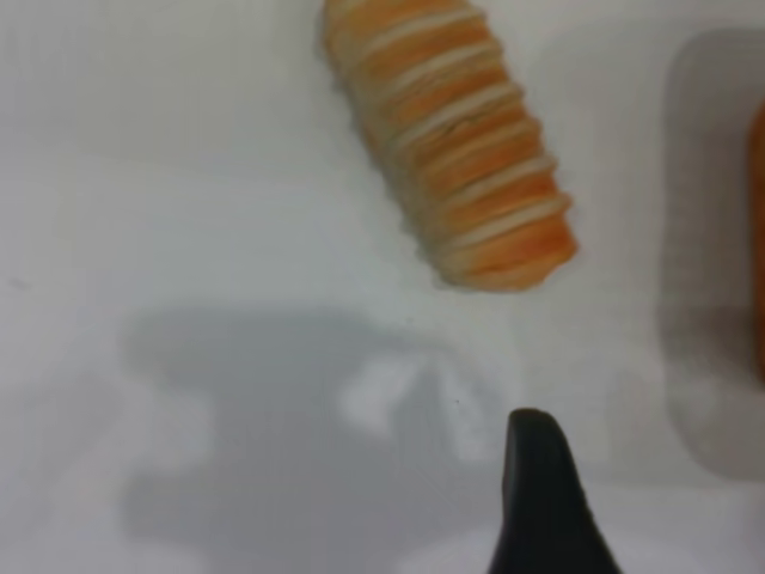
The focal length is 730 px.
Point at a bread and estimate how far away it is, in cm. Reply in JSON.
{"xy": [452, 136], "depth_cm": 22.7}
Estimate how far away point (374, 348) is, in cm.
25.9
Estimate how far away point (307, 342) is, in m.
0.256
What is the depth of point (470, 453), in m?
0.257
